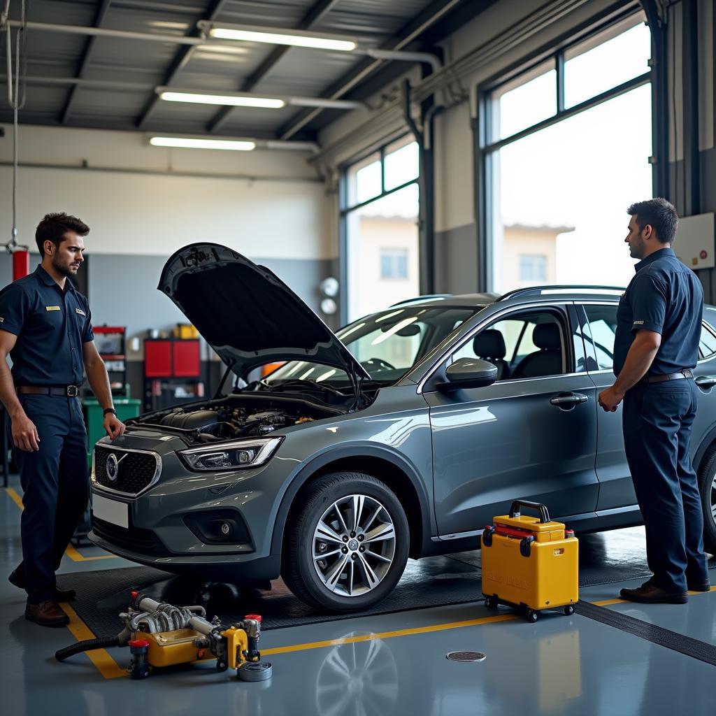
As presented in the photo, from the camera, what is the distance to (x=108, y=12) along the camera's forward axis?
1035 centimetres

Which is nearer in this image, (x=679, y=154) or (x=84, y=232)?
(x=84, y=232)

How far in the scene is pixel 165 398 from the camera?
15.0 meters

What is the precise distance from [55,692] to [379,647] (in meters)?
1.25

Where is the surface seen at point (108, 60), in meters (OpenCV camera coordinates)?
(-3.29, -3.93, 12.04)

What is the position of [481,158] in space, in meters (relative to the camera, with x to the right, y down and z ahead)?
(1.49, -2.41, 10.98)

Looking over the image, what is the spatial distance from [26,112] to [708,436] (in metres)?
12.6

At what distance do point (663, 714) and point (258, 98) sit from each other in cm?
1090

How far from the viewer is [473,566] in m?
5.17

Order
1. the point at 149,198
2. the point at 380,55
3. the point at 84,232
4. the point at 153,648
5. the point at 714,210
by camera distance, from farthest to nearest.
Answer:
the point at 149,198 → the point at 380,55 → the point at 714,210 → the point at 84,232 → the point at 153,648

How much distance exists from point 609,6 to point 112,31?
17.8 ft

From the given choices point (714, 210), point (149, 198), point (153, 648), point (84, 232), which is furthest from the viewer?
point (149, 198)

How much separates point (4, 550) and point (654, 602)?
397 cm

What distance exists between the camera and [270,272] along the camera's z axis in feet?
13.5

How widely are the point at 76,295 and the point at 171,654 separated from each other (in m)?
1.86

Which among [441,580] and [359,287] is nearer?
[441,580]

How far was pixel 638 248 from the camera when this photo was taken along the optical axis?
4461mm

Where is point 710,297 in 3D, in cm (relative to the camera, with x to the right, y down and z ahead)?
(286, -49, 738)

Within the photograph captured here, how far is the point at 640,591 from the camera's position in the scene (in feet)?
14.2

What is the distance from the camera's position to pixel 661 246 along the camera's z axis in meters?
4.41

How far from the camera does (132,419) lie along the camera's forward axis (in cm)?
492

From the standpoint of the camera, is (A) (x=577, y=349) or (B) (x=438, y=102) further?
(B) (x=438, y=102)

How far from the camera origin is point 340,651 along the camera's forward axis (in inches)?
144
